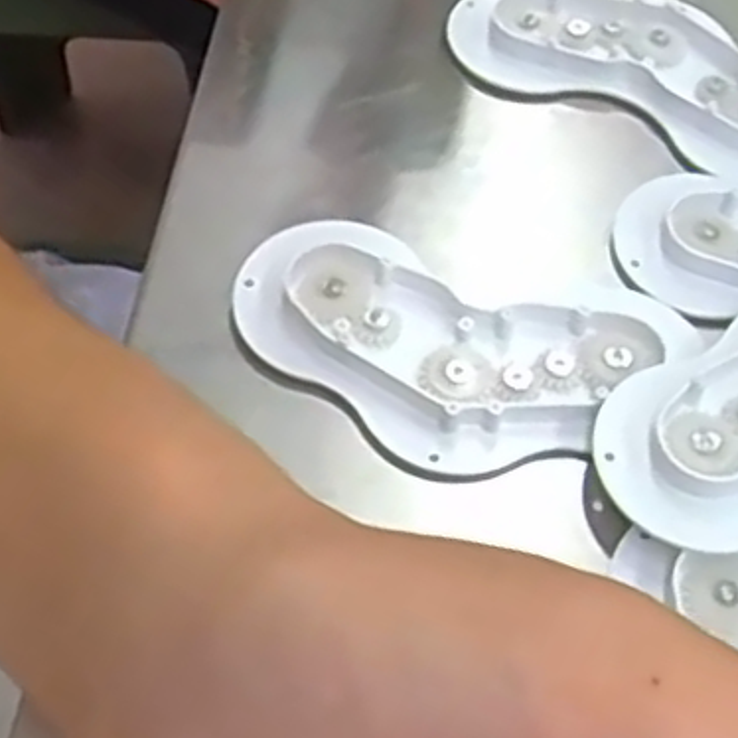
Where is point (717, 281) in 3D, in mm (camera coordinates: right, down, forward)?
(116, -29, 382)

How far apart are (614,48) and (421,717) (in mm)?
362

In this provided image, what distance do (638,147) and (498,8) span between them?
0.080 meters

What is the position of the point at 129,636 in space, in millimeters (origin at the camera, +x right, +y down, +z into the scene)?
(-32, 36, 162)

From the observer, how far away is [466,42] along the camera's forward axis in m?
0.445

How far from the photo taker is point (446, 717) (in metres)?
0.124

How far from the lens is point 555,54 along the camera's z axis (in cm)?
43.6

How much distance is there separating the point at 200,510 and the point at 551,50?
321mm

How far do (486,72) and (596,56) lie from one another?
4.3 cm

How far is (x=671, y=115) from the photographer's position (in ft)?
1.388

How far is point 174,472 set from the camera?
16.9cm

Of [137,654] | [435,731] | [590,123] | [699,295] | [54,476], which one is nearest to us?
[435,731]

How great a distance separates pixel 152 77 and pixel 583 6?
963 mm

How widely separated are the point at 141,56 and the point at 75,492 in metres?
1.219

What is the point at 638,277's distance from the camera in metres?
0.385

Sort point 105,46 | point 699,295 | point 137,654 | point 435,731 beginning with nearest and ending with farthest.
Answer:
point 435,731 → point 137,654 → point 699,295 → point 105,46

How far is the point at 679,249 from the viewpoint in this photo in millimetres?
387

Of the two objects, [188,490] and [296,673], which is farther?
[188,490]

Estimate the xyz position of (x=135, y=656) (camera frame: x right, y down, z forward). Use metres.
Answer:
(-0.031, 0.038, 0.159)

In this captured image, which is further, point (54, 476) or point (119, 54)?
point (119, 54)

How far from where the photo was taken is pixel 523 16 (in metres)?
0.454

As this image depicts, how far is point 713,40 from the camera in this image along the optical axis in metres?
0.436

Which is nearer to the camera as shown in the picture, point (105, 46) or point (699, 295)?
point (699, 295)
